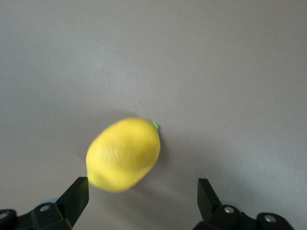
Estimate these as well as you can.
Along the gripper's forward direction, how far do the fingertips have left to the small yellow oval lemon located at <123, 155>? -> 1.7 centimeters.
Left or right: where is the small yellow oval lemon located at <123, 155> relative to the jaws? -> Left.
